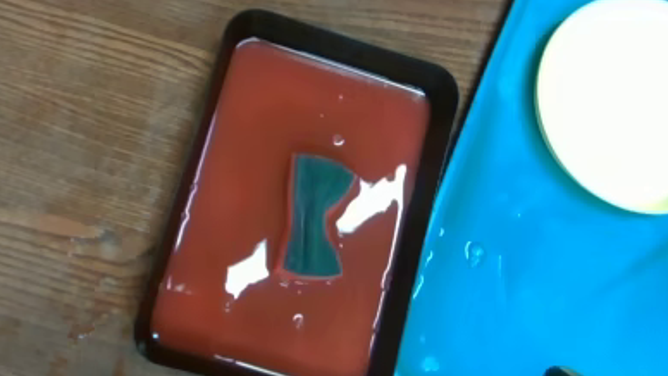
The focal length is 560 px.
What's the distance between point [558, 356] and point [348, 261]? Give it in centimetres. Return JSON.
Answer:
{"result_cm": 18.8}
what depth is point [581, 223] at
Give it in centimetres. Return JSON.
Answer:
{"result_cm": 49.3}
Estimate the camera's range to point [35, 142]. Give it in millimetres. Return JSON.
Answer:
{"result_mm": 404}
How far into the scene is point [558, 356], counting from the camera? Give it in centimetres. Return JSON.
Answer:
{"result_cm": 47.1}
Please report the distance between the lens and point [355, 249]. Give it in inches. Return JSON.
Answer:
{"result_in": 17.4}
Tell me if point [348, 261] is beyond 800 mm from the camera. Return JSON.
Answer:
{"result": false}
